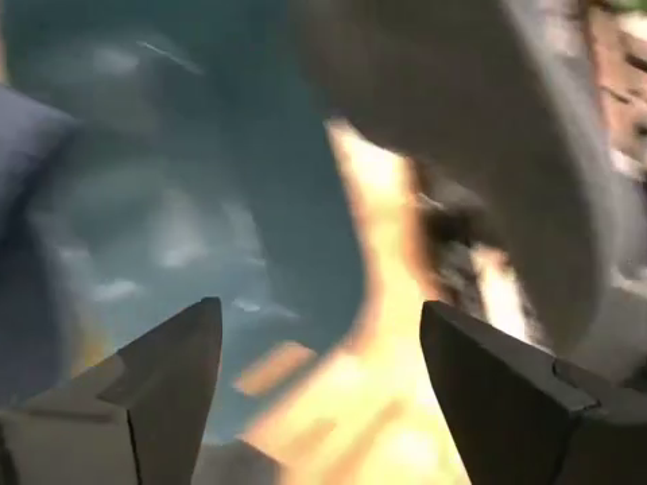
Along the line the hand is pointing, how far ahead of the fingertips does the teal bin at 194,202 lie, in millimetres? About 259 millimetres.
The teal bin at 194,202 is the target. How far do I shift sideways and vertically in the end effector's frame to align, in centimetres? 9.1 centimetres to the left and 3.4 centimetres down.
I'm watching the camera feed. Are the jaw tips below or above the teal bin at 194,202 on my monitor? Below.
